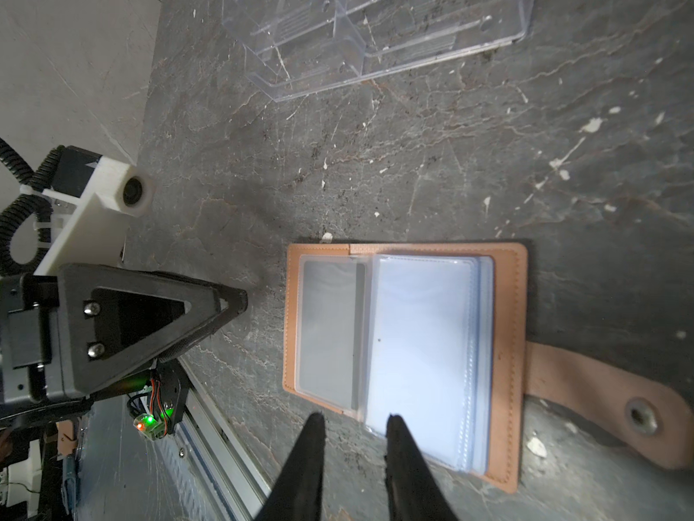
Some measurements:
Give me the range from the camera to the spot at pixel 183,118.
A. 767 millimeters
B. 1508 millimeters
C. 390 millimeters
C.
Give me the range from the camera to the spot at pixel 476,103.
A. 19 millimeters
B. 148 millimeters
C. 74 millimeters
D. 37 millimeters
B.
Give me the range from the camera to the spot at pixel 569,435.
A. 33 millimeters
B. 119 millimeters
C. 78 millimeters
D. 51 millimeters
B.
